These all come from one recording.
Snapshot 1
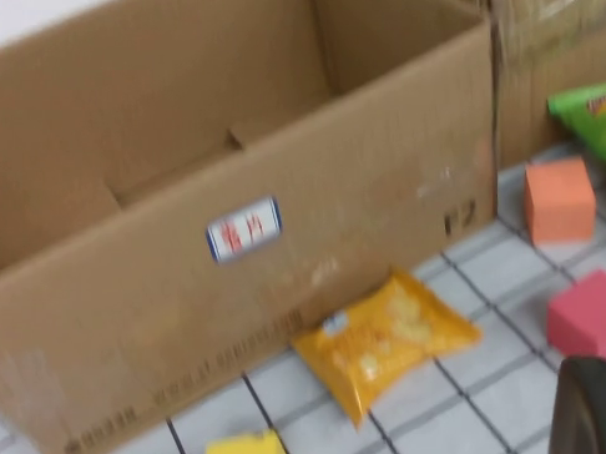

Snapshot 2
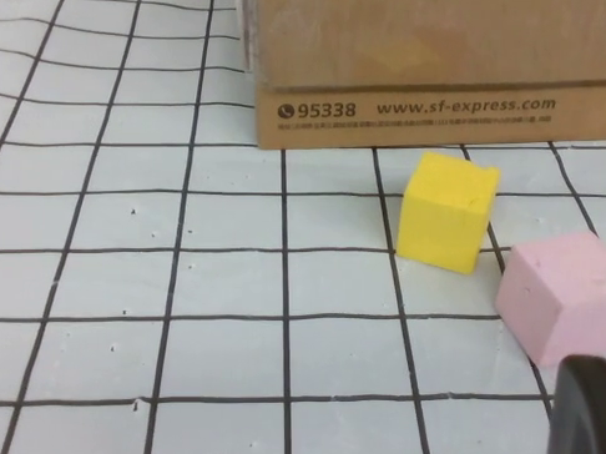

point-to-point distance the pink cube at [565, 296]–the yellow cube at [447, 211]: 59 mm.
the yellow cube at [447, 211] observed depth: 305 mm.
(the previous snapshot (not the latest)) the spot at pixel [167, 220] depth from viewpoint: 331 mm.
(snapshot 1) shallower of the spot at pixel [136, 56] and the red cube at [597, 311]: The red cube at [597, 311].
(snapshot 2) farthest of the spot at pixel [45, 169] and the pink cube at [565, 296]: The spot at pixel [45, 169].
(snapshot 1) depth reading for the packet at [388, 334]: 402 mm.
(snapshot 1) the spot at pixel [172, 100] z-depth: 534 mm.
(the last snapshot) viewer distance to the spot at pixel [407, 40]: 346 mm.
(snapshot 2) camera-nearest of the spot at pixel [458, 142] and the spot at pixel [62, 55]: The spot at pixel [458, 142].
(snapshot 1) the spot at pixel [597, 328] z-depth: 368 mm.
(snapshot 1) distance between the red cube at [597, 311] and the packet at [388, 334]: 106 mm.
